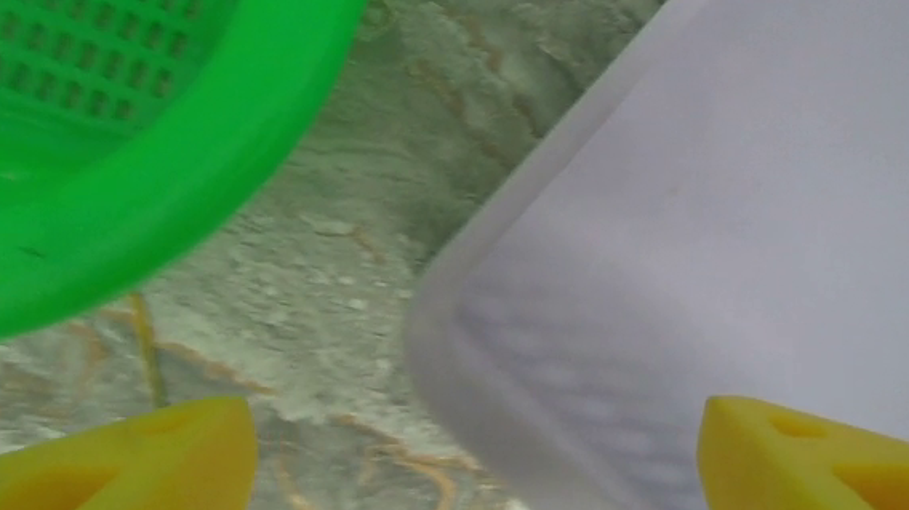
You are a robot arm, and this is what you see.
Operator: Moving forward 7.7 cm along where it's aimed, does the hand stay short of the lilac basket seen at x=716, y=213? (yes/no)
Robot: Yes.
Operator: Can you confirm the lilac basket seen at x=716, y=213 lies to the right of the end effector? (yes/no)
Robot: Yes.
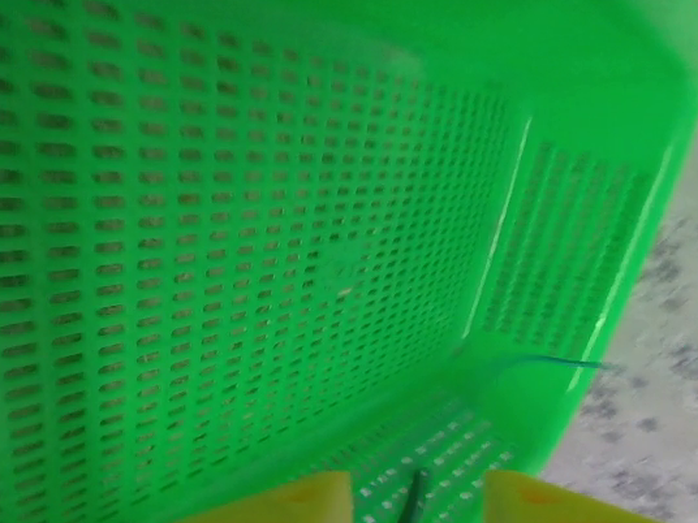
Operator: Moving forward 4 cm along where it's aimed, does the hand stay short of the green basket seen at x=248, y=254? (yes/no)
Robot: Yes.
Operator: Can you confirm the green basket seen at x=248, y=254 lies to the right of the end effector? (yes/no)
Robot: No.
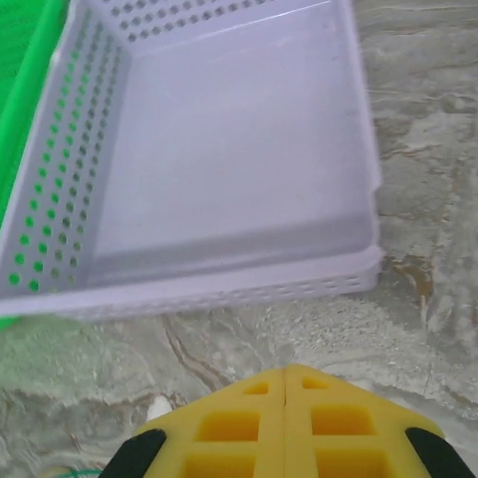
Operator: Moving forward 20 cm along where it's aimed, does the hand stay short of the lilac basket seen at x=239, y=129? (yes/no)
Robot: Yes.
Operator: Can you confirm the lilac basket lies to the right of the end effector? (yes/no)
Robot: No.
